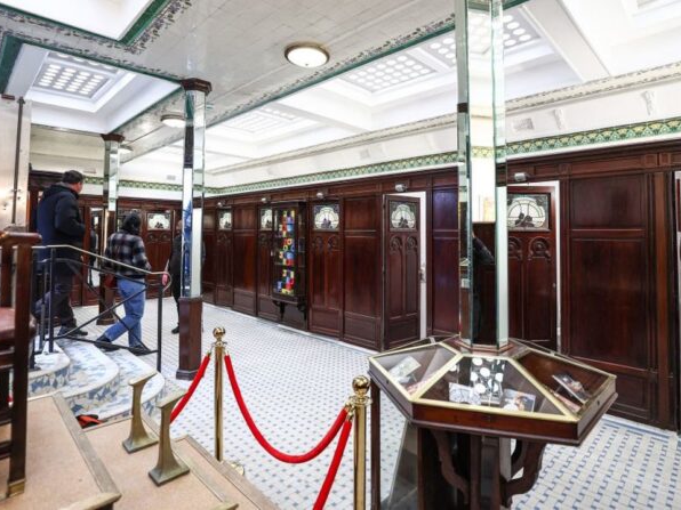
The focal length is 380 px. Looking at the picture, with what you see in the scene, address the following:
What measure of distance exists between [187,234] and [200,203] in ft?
1.17

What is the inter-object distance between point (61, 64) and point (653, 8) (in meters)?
5.64

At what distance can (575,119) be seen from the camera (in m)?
3.81

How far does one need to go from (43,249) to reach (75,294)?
532 cm

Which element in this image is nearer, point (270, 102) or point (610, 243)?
point (610, 243)

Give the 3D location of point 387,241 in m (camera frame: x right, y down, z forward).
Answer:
(0.68, -0.20, 5.45)

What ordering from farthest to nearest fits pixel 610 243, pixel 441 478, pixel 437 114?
pixel 437 114, pixel 610 243, pixel 441 478

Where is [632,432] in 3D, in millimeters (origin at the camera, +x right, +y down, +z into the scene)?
(2585, 1576, 3319)

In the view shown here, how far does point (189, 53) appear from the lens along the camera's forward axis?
3.42 metres

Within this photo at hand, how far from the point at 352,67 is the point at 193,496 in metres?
3.50

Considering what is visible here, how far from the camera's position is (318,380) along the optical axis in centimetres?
434

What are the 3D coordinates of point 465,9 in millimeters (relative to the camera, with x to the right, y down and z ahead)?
(562, -1101, 1701)

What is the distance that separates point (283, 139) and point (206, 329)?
354cm

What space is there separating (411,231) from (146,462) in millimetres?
4629

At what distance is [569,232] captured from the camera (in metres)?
3.92

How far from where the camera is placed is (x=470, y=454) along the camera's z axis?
145cm

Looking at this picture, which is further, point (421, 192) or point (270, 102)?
point (421, 192)

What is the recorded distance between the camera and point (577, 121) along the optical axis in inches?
150

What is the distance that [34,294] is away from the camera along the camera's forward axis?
3.87 meters

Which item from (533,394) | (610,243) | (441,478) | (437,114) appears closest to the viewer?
(533,394)

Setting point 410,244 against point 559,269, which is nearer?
point 559,269

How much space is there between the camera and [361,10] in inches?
107

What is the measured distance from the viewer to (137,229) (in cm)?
464
